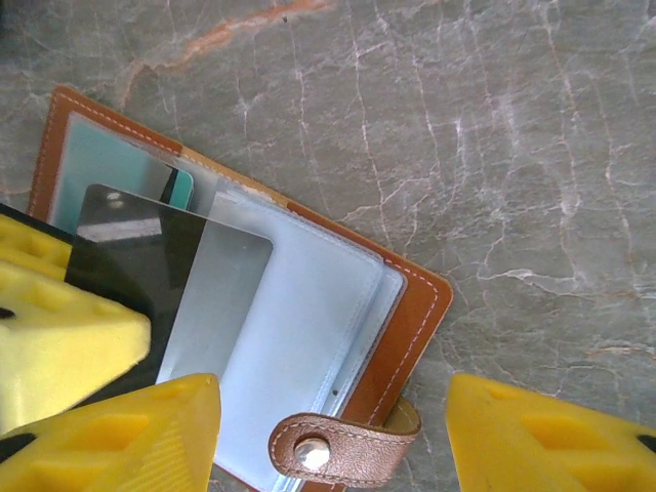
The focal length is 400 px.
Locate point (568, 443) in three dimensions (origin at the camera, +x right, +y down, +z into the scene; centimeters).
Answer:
(4.2, 3.6, 7.1)

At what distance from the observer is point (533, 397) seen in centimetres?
7.7

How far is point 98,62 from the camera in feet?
0.48

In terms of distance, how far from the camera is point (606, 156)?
0.10 meters

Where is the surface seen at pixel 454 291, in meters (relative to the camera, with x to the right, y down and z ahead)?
(0.036, 0.015, 0.119)

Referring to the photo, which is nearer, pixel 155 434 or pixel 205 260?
pixel 155 434

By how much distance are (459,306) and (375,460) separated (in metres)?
0.05

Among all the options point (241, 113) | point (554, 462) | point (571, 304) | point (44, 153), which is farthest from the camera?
point (44, 153)

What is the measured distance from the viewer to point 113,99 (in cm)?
14.7

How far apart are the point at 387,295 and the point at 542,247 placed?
0.04 m

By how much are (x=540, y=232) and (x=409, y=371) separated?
0.06 meters

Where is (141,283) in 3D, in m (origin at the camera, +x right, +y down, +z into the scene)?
(-0.057, 0.012, 0.120)

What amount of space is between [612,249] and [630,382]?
3.7 cm

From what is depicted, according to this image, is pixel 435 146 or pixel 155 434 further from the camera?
pixel 435 146

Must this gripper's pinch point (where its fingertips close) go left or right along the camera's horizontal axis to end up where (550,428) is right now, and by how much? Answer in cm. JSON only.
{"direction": "right", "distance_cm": 3.9}

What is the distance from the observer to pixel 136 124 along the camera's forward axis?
0.462 feet

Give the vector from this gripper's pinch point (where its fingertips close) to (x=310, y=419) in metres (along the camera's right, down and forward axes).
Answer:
(-0.006, 0.007, 0.003)

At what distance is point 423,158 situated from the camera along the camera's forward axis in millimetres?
116

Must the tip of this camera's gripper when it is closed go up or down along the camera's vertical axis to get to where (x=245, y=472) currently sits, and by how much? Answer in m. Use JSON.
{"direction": "down", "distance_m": 0.048}

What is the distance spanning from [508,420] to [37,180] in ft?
0.59

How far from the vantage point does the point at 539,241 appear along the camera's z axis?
0.11 meters

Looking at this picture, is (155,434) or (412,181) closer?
(155,434)

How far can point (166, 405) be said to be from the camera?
7.4cm

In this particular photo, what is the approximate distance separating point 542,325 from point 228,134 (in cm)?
11.4

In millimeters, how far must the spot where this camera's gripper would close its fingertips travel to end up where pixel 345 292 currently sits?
35

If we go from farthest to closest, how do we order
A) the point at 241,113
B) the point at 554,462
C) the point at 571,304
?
the point at 241,113 → the point at 571,304 → the point at 554,462

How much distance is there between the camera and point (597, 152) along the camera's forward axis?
10.2 cm
